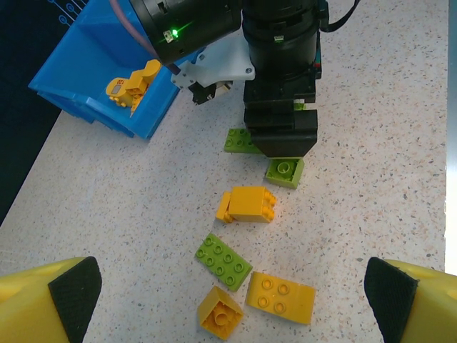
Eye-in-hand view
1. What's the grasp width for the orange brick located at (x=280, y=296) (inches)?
That'd be about 1.2 inches.
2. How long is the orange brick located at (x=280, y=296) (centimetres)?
6.2 centimetres, roughly.
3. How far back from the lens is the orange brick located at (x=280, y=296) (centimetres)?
Depth: 25.3 centimetres.
